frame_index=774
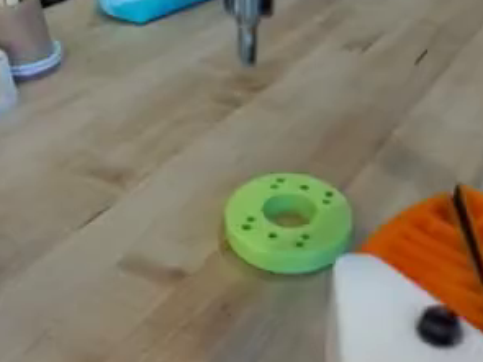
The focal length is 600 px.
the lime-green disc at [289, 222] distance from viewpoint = 42.4 cm
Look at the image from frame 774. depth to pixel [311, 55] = 64.9 cm
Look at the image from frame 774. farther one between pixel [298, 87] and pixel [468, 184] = Pixel [298, 87]
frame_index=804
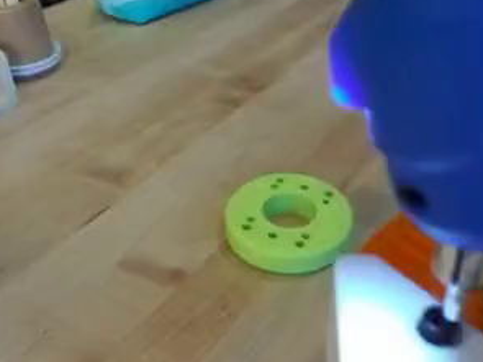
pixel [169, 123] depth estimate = 53.6 cm
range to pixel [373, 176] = 47.5 cm
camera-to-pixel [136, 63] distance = 62.7 cm
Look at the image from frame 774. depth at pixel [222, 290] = 37.8 cm
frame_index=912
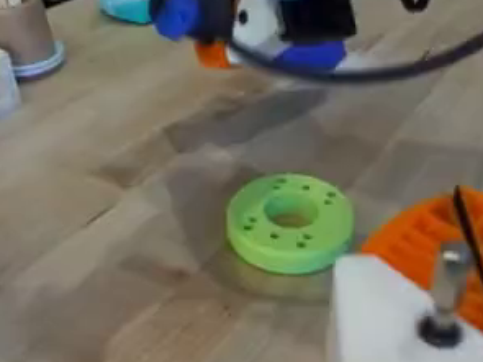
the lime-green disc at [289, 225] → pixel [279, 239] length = 3.5 cm
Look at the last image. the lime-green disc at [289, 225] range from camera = 42.1 cm
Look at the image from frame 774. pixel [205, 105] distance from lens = 56.0 cm
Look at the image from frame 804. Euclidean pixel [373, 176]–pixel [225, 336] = 19.5 cm
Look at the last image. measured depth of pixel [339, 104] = 56.6 cm
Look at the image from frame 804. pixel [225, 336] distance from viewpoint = 35.0 cm
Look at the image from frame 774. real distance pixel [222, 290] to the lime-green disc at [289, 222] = 7.6 cm
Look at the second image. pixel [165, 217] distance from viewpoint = 43.5 cm
